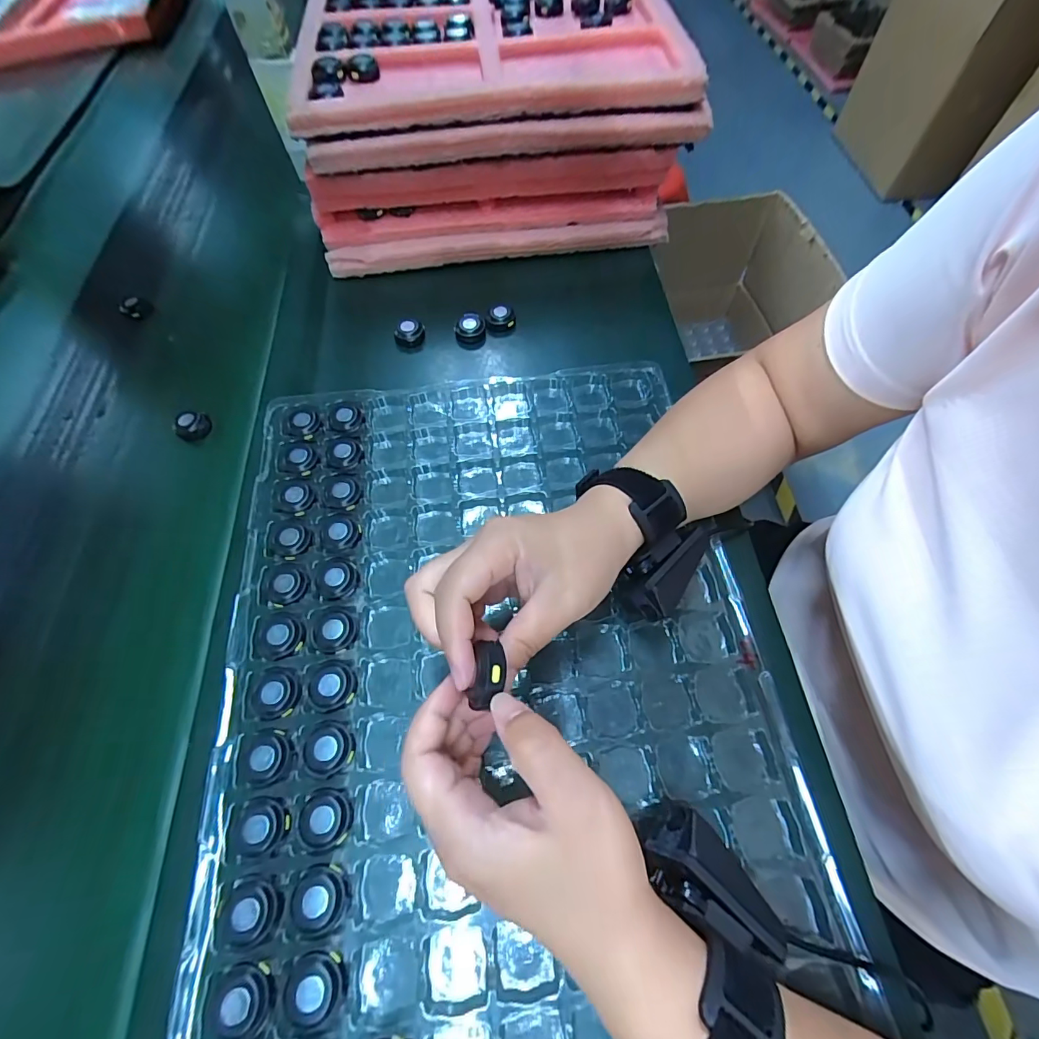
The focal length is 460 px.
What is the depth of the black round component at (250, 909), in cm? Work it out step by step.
Endpoints: (249, 879), (249, 945)
Physical size ≈ 3.6 cm
Apparent size = 945 - 879 = 66 px
Depth = focal length × physical size / apparent size = 460 × 3.6 / 66 = 25.1 cm
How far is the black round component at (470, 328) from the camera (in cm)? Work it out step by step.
Endpoints: (470, 313), (470, 348)
Physical size ≈ 3.5 cm
Apparent size = 348 - 313 = 35 px
Depth = focal length × physical size / apparent size = 460 × 3.5 / 35 = 46.0 cm
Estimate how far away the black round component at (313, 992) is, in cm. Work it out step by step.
Endpoints: (313, 951), (313, 1030)
Physical size ≈ 4.1 cm
Apparent size = 1030 - 951 = 79 px
Depth = focal length × physical size / apparent size = 460 × 4.1 / 79 = 23.9 cm
